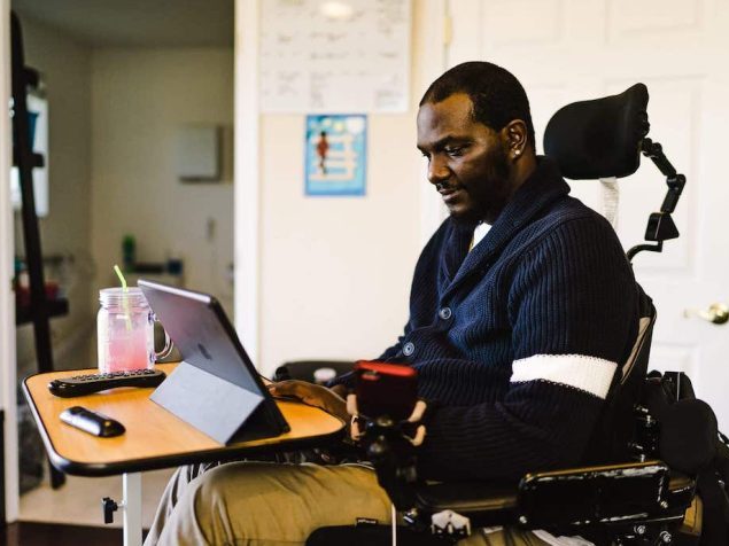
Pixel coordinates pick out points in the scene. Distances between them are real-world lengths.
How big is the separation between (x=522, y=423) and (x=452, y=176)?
0.51 metres

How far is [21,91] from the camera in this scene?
2.81 m

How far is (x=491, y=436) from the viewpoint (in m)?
1.15

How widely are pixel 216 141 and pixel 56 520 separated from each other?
8.52ft

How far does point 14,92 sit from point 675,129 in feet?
7.86

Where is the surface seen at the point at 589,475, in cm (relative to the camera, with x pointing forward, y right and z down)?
(111, 34, 31)

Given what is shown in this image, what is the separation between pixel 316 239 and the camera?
8.48ft

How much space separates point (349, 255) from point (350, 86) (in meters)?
0.58

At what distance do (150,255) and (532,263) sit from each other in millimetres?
3926

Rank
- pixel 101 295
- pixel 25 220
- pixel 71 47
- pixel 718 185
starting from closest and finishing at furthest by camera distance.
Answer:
pixel 101 295 → pixel 718 185 → pixel 25 220 → pixel 71 47

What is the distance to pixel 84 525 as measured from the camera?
102 inches

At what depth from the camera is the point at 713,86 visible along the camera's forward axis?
222cm

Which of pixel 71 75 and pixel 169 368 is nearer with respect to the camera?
pixel 169 368

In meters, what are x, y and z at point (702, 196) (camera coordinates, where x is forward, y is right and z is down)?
(2.26, 1.04, -0.24)

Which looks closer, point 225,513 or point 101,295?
point 225,513

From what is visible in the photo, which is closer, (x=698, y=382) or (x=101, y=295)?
(x=101, y=295)

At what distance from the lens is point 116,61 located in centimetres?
469

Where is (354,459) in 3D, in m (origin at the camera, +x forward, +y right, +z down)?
(1.45, -0.02, 0.37)

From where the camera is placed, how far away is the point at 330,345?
103 inches

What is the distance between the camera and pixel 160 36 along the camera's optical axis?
14.4 ft

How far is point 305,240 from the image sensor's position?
2.59m

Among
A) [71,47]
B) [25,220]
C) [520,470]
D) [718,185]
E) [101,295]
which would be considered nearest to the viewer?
[520,470]

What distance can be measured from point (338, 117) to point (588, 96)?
0.83 meters
